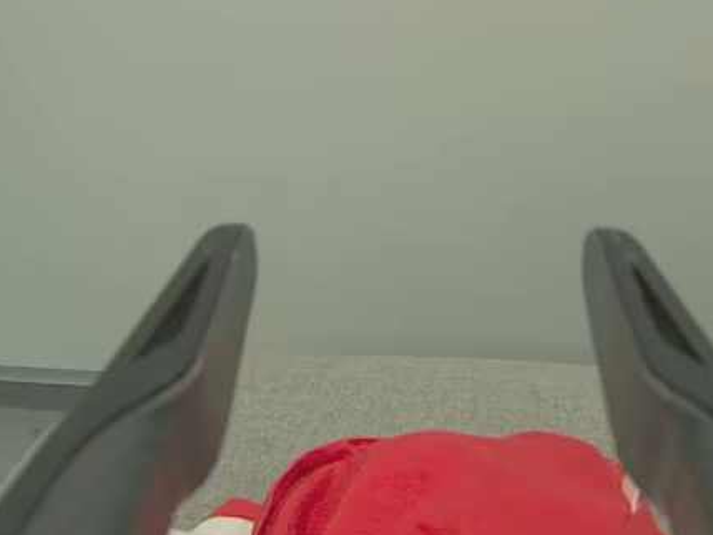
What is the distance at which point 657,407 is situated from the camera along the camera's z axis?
81 millimetres

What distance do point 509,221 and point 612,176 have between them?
83mm

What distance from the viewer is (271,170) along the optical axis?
61.5 cm

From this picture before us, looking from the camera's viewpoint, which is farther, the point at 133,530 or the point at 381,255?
the point at 381,255

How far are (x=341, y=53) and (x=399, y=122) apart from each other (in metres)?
0.064

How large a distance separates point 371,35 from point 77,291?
1.154ft

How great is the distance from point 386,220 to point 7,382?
1.377 ft

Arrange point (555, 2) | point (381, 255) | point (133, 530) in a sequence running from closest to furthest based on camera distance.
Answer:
point (133, 530) → point (555, 2) → point (381, 255)

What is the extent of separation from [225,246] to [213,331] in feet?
0.046

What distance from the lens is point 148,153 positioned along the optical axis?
0.623 metres

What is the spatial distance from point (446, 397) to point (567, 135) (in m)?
0.267

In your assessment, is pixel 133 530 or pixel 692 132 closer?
pixel 133 530

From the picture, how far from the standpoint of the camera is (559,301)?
645mm

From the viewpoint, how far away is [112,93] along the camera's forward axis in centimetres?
59.7

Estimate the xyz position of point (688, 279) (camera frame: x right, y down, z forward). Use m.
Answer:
(0.254, 0.009, 0.612)

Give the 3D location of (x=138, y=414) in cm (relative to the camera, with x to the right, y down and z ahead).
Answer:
(-2.0, 1.4, 7.7)

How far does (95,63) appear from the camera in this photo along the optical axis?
585 millimetres

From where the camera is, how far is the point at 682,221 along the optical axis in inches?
23.12

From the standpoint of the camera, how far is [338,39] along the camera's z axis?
0.547 meters

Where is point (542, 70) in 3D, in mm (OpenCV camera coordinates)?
(126, -134, 539)

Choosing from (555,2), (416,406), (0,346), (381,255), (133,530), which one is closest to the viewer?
(133,530)

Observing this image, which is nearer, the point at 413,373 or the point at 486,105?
the point at 413,373

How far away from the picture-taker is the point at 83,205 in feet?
2.165
